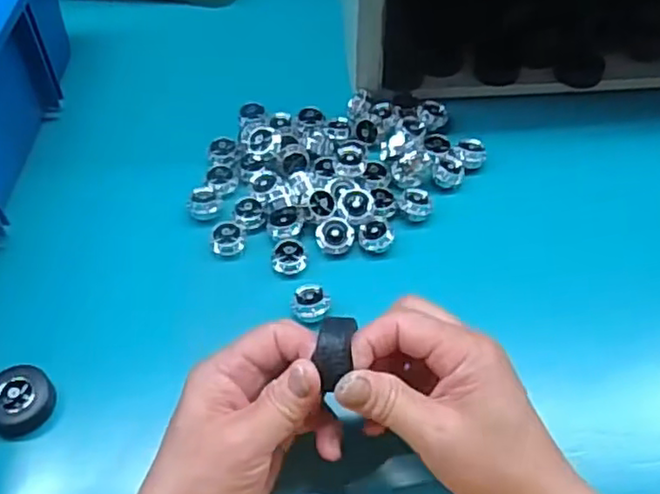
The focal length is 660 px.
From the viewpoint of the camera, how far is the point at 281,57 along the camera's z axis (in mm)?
639

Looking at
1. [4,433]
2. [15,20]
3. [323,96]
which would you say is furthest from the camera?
[323,96]

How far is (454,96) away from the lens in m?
0.571

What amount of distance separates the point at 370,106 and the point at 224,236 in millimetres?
168

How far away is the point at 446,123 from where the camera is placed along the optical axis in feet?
1.755

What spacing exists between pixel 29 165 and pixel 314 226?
0.738 ft

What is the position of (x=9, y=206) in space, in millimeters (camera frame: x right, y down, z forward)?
(-231, -29, 476)

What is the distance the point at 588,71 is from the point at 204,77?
0.347 metres

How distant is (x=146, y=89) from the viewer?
0.604 m

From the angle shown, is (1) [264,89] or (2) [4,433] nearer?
(2) [4,433]

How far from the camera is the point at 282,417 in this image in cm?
31.6

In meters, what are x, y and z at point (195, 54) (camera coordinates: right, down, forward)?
(-0.129, -0.186, 0.633)

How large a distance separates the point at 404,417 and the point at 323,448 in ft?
0.163

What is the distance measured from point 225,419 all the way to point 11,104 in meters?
0.308

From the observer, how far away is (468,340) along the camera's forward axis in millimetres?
318

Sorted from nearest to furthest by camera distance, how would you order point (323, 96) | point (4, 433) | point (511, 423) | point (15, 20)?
point (511, 423)
point (4, 433)
point (15, 20)
point (323, 96)

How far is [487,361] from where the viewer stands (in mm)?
313

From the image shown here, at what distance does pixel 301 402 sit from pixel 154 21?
1.500 ft

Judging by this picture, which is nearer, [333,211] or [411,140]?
[333,211]

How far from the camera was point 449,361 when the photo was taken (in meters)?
0.317

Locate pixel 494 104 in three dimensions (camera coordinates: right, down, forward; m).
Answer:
(0.144, -0.125, 0.577)

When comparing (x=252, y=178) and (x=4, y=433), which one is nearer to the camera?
(x=4, y=433)

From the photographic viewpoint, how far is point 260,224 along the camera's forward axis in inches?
18.40
